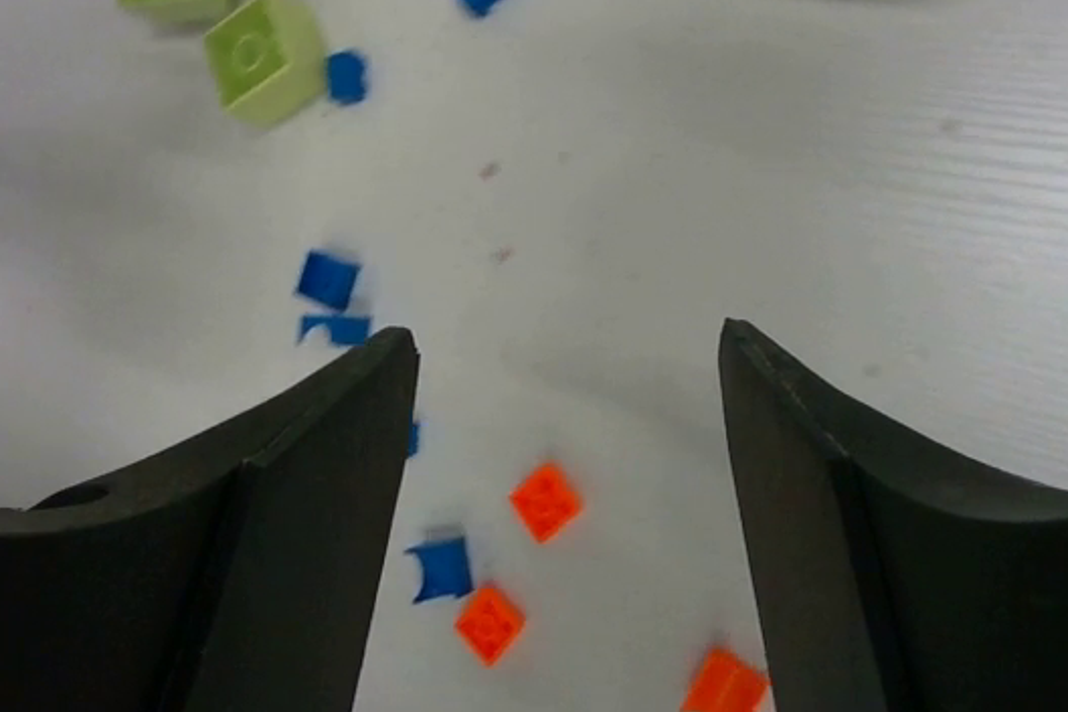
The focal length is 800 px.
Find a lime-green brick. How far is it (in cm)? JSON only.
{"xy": [263, 51], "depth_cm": 26.0}
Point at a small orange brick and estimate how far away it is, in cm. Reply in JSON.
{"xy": [490, 621], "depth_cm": 22.8}
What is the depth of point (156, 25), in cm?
31.5
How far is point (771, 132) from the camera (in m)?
0.214
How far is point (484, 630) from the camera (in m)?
0.228
